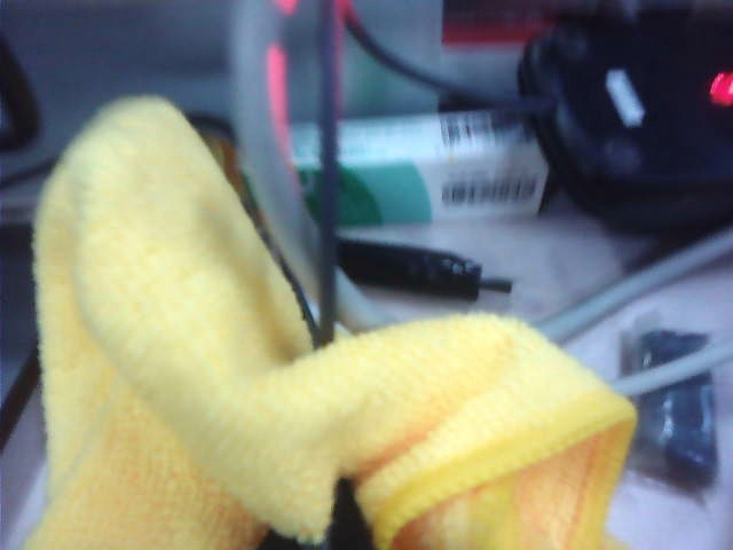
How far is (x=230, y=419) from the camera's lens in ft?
0.243

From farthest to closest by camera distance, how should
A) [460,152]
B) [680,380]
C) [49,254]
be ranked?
[460,152] → [680,380] → [49,254]

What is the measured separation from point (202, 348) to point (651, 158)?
107 millimetres

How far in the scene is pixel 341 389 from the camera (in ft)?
0.255

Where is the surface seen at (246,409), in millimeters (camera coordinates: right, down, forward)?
(-19, 19, 75)

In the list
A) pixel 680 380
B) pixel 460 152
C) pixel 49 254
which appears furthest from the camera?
pixel 460 152

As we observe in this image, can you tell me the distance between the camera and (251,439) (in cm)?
7.4

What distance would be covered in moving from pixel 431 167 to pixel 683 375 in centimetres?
8.2

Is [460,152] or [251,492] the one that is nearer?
[251,492]

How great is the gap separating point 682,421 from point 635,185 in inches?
2.11

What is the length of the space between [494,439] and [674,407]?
0.061m

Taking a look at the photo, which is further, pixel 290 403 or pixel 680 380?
pixel 680 380

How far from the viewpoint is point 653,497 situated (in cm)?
11.1

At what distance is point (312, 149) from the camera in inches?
5.94

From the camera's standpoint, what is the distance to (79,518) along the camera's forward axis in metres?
0.083

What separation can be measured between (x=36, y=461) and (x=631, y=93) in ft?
0.560

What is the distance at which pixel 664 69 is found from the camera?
0.133 metres

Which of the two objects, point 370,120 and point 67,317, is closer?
point 67,317

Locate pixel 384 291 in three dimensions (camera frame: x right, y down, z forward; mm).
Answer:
(2, 4, 149)

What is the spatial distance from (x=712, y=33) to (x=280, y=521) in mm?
162

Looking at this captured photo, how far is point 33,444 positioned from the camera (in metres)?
0.128

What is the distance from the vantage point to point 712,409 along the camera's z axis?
112 mm

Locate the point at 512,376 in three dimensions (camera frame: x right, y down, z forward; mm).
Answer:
(22, 16, 85)
